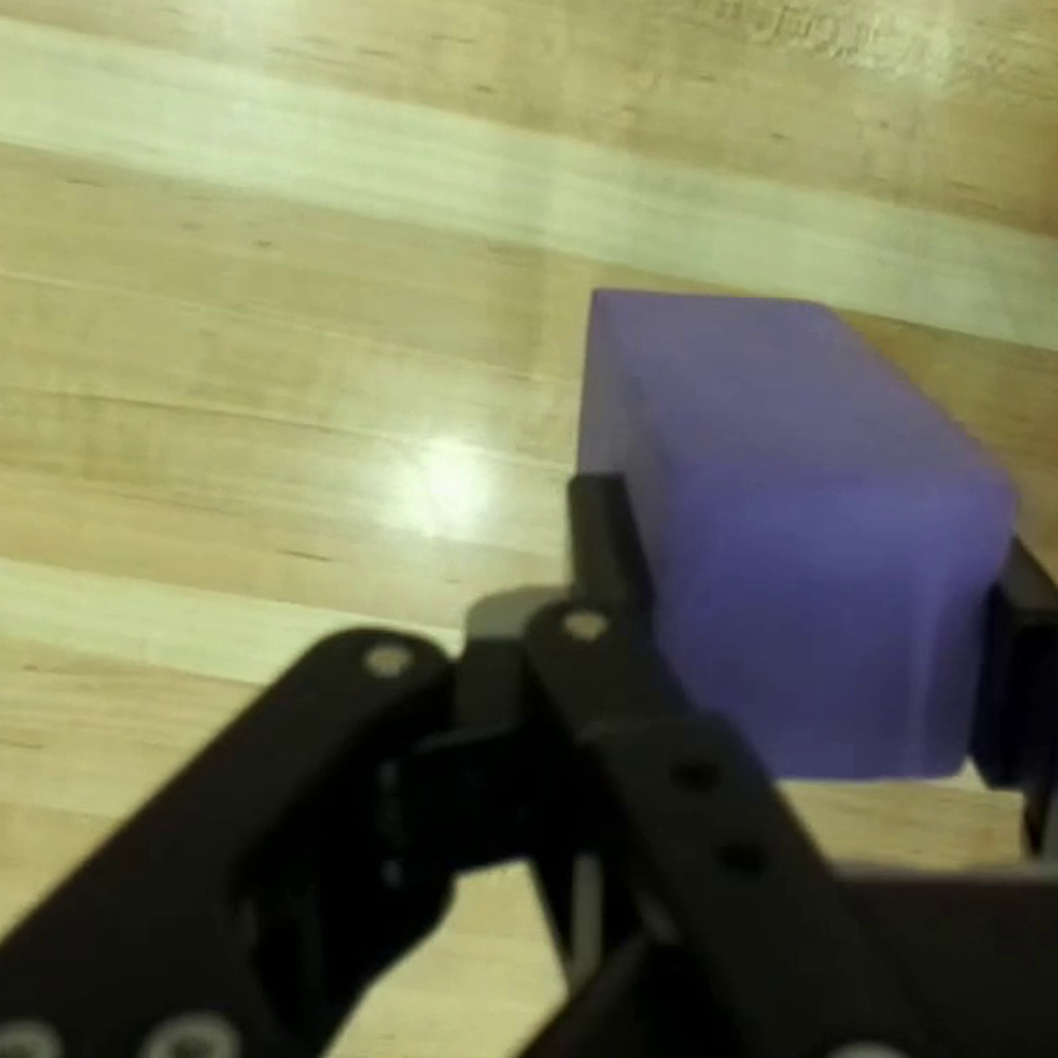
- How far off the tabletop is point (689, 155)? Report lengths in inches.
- Point (689, 155) is 0 in above the tabletop.
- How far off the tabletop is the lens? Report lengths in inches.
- The lens's height over the tabletop is 11 in.
